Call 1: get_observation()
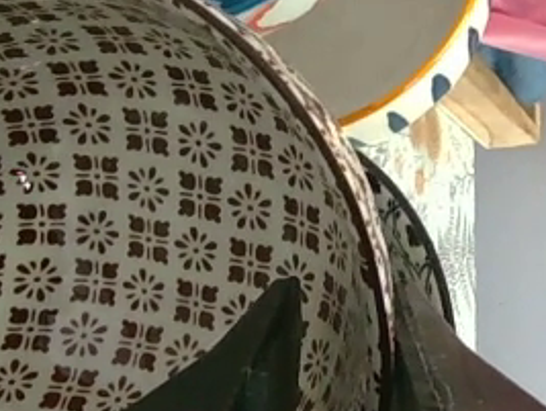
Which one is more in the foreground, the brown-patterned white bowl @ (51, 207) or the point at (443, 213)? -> brown-patterned white bowl @ (51, 207)
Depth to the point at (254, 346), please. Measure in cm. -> 10.5
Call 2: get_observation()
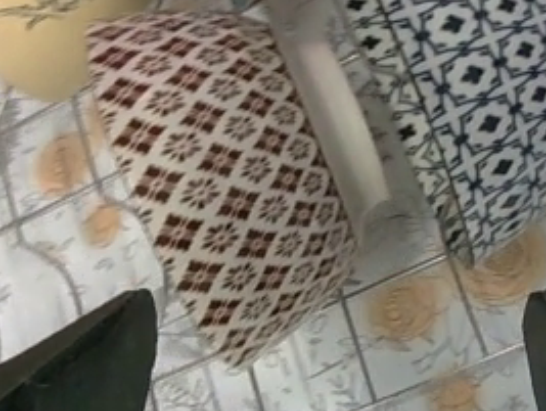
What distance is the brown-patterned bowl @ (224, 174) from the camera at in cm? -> 19.9
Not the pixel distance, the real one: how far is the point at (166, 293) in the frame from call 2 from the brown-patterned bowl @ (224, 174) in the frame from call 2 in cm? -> 15.7
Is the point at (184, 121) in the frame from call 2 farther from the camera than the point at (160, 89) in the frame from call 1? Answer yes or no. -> yes
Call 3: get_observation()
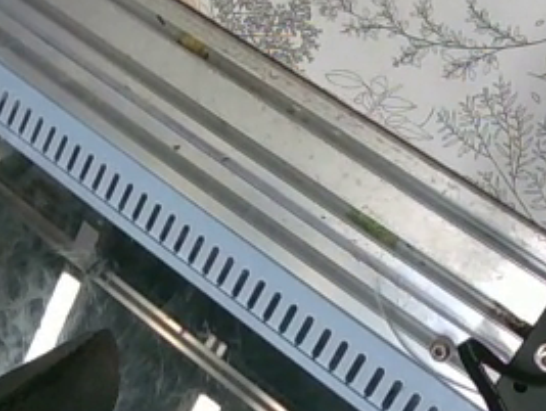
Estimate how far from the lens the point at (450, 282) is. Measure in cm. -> 38.7
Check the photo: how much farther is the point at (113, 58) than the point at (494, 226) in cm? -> 9.7
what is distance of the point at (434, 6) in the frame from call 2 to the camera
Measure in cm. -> 18.9
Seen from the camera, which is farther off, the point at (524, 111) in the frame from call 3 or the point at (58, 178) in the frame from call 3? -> point at (58, 178) in the frame from call 3
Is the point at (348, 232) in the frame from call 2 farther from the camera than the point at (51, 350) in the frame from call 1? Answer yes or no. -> yes
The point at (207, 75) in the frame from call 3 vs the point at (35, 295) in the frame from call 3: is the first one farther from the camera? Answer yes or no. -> no
